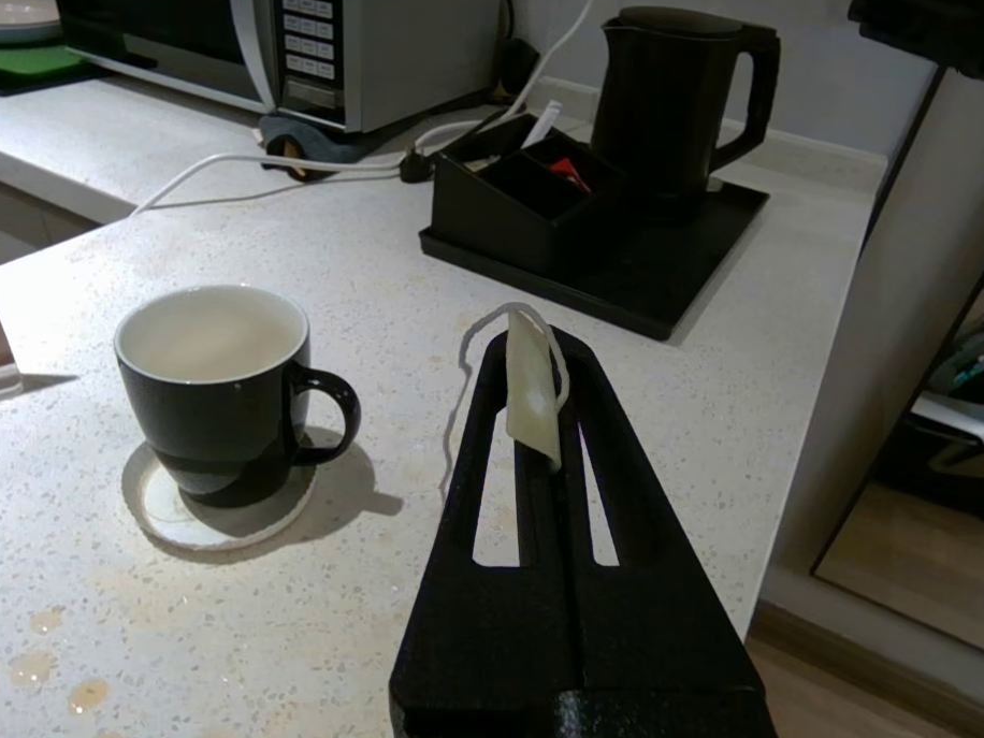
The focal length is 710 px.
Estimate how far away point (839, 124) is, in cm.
86.1
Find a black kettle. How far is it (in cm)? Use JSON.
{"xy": [675, 45], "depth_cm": 63.0}
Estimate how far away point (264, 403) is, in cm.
34.2
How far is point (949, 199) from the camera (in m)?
0.808
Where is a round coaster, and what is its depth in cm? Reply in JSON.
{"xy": [202, 529], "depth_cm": 37.3}
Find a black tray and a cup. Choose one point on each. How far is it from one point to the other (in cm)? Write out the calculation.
Black tray: at (641, 276), depth ≈ 61.7 cm
Cup: at (212, 343), depth ≈ 37.1 cm
Difference across the image ≈ 29.6 cm
Depth difference = 61.7 - 37.1 = 24.6 cm
Distance = sqrt(difference across the image^2 + depth difference^2) = sqrt(29.6^2 + 24.6^2) = 38.5 cm
